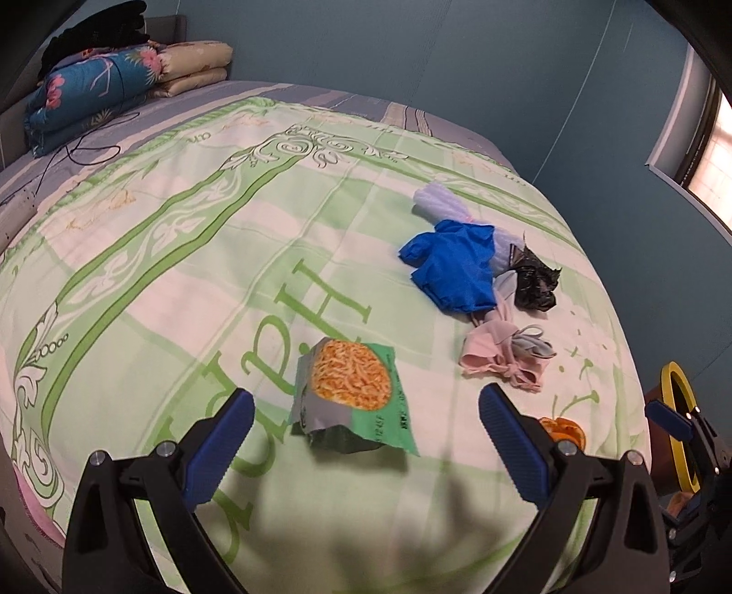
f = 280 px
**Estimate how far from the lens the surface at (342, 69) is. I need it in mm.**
1156 millimetres.

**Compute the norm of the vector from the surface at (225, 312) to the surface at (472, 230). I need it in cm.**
25.8 centimetres.

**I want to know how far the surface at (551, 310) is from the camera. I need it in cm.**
28.9 centimetres.

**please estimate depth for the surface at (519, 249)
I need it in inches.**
11.1 inches.

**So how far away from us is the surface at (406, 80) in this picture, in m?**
1.155 metres.

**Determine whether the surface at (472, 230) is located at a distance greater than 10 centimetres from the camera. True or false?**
True.

